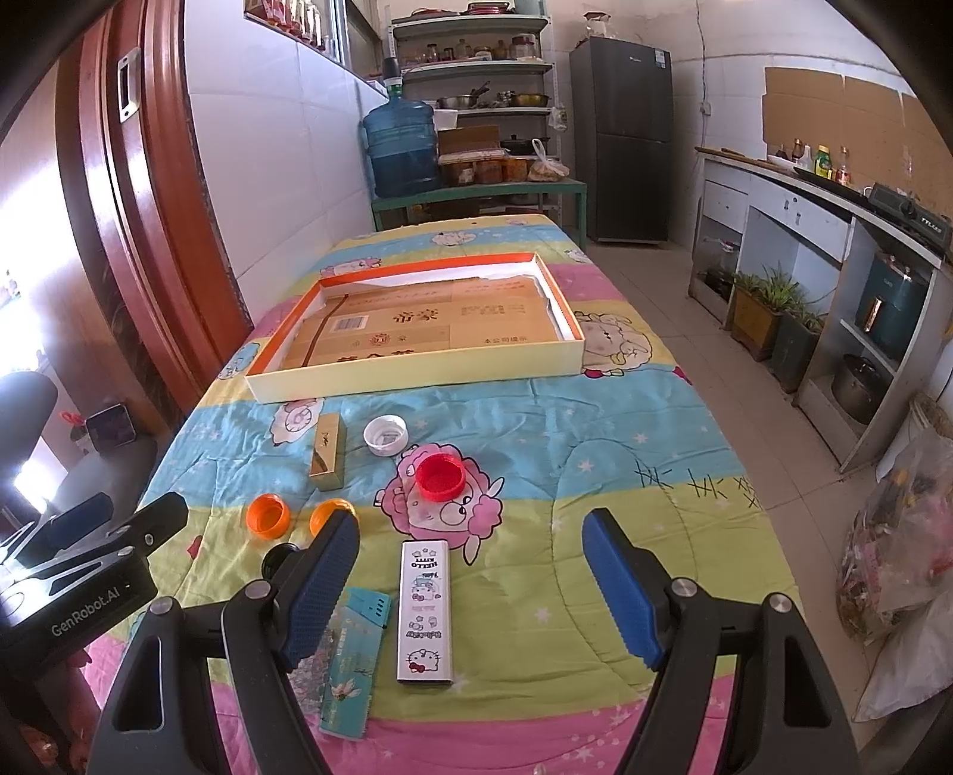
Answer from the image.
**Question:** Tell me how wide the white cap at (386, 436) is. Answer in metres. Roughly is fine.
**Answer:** I'd put it at 0.03 metres.

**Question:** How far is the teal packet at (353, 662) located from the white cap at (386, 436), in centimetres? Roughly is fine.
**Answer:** About 16 centimetres.

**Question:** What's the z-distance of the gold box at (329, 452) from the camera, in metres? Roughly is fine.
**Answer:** It's 0.23 metres away.

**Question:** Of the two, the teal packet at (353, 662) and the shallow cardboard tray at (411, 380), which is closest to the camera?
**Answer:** It looks like the teal packet is nearer.

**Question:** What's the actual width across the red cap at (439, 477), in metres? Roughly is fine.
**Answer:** Around 0.03 metres across.

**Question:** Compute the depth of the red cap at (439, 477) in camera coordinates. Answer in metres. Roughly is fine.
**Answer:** About 0.23 metres from the camera.

